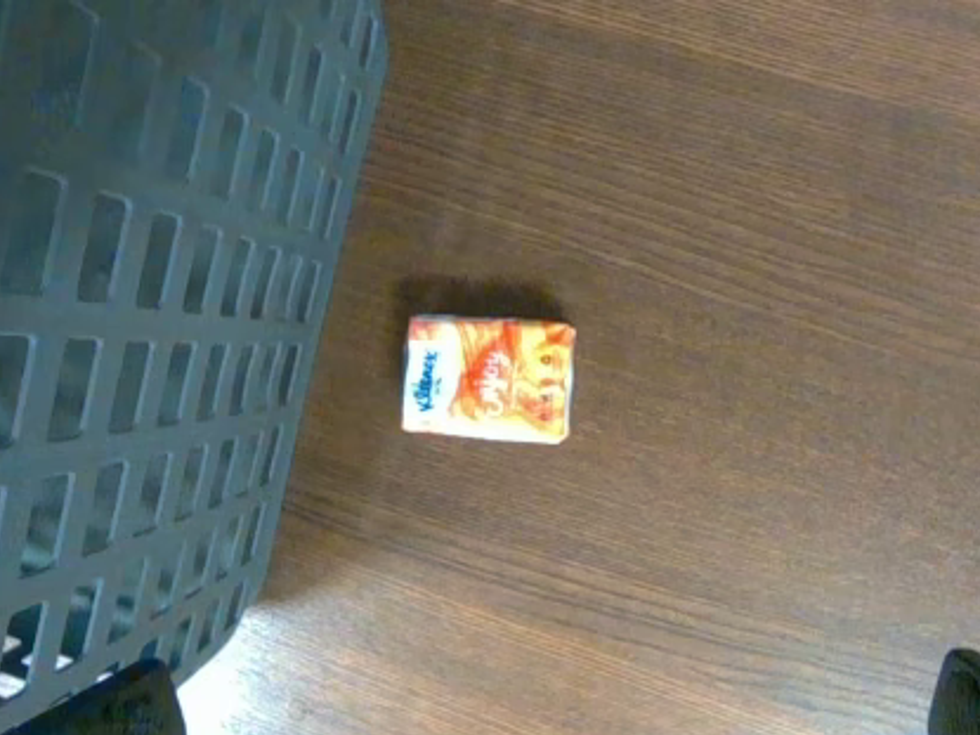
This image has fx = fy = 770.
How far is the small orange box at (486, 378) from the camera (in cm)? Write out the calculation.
True size ≈ 7.4 cm
Edges: (407, 373), (570, 384)
Size in pixels = sqrt((570 - 407)^2 + (384 - 373)^2) = 163 px
Depth = focal length * true size / size in pixels = 770 * 7.4 / 163 = 35.0 cm
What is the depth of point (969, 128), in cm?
33.2
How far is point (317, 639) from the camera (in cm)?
39.3
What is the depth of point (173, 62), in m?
0.195
